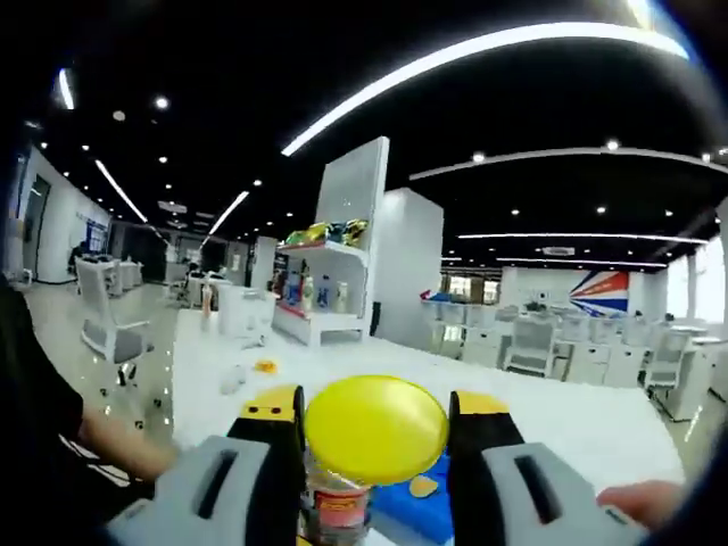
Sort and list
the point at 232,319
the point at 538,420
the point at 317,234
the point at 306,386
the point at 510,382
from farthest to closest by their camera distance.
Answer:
the point at 317,234 > the point at 232,319 > the point at 510,382 > the point at 306,386 > the point at 538,420

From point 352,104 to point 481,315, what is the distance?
2.471 metres

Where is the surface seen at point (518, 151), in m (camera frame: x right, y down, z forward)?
(1.650, -1.421, 2.163)

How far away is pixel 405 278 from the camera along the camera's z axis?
3183 millimetres

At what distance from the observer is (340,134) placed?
2659mm

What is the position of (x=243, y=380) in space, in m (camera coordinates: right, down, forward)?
(-0.393, 0.317, 0.585)

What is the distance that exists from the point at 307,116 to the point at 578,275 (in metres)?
8.816

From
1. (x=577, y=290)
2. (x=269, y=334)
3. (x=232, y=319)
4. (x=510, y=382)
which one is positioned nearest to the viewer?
(x=510, y=382)

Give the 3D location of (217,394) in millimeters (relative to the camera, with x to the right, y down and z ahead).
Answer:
(-416, 316, 471)

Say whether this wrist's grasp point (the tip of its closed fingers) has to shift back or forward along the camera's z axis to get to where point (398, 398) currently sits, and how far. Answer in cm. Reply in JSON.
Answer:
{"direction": "back", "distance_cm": 3.8}

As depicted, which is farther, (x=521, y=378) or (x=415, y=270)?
(x=415, y=270)

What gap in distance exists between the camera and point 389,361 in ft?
3.416

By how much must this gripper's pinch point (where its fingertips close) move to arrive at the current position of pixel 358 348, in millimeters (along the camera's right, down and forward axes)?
(-100, 333, 1081)

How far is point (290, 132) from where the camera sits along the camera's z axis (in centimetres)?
252.8

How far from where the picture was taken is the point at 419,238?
3.439m

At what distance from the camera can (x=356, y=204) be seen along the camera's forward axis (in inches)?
59.61

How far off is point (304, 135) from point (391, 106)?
3.196 feet

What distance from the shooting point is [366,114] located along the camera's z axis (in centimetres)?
224.9

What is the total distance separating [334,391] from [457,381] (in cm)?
87.8

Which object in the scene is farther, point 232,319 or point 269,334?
point 269,334

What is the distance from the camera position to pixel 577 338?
158.5cm

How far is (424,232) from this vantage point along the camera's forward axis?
3534 mm

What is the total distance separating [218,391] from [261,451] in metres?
0.638

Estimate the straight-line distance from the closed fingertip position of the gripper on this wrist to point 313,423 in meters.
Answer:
0.060

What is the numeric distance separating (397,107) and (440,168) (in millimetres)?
1125

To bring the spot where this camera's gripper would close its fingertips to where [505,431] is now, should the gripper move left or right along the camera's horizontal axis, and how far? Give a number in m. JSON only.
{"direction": "right", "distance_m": 0.034}

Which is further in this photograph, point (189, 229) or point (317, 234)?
point (189, 229)
